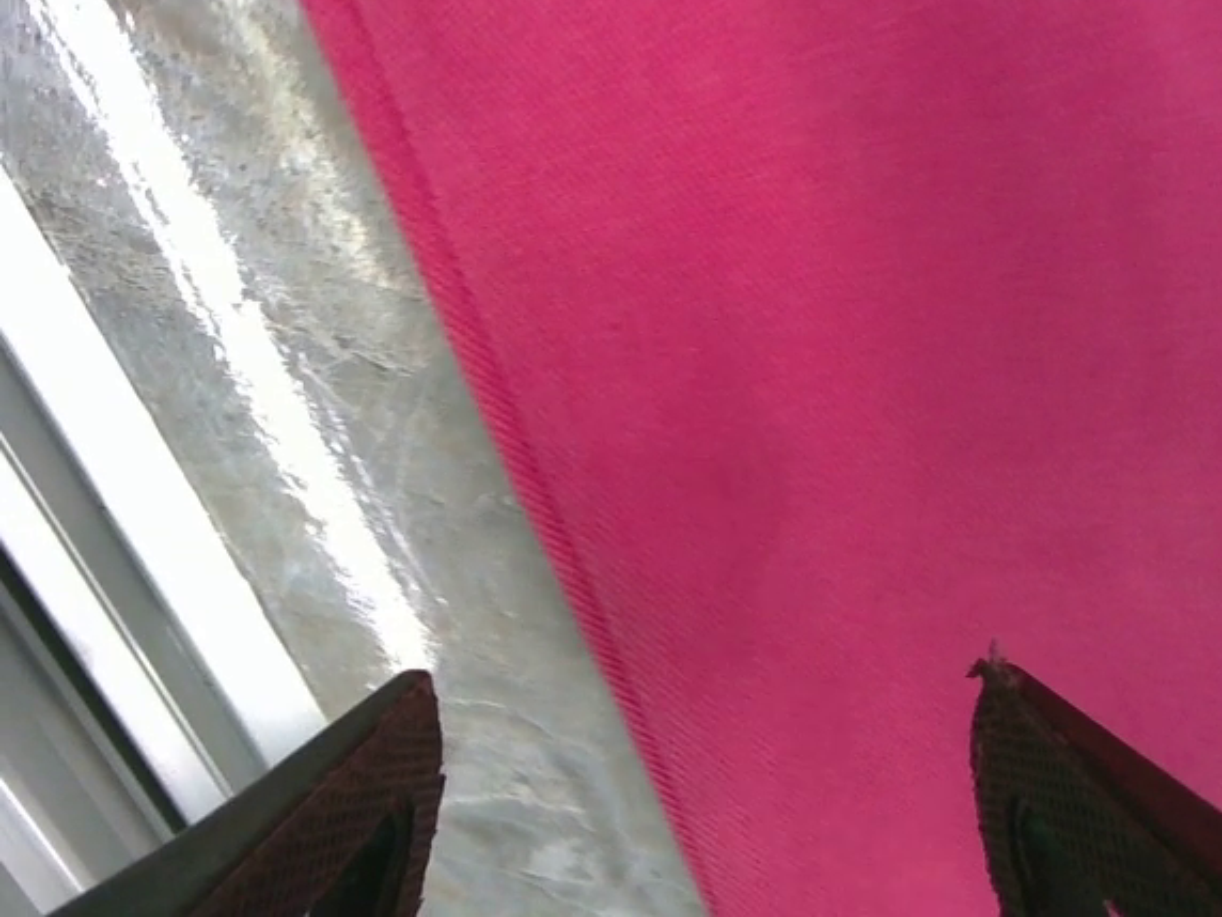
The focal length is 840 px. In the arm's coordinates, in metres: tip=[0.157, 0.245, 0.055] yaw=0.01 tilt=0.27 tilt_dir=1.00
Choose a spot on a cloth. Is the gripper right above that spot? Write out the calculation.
Cloth: at (889, 249)
Where the gripper would land: (663, 554)
Offset right in the picture ≈ 0.036 m
Offset up in the picture ≈ 0.049 m
Picture right, in the arm's axes = (cos(yaw), sin(yaw)) = (cos(0.01), sin(0.01)) = (1.000, 0.010)
Picture up, in the arm's axes = (-sin(yaw), cos(yaw)) = (-0.010, 1.000)
Move = offset right × picture right + offset up × picture up = 0.036 × (1.000, 0.010) + 0.049 × (-0.010, 1.000) = (0.036, 0.049) m
Goal = tip + move = (0.157, 0.245) + (0.036, 0.049) = (0.193, 0.294) m
Length of the move = √(0.036² + 0.049²) = 0.061 m
Lined up (within 0.02 m)? 0.061 ≥ 0.02, so no
